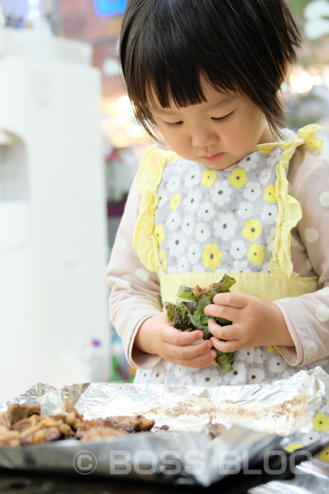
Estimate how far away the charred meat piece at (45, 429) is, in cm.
44.3
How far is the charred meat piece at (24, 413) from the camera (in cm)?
47.9
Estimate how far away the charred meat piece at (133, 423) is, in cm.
48.4
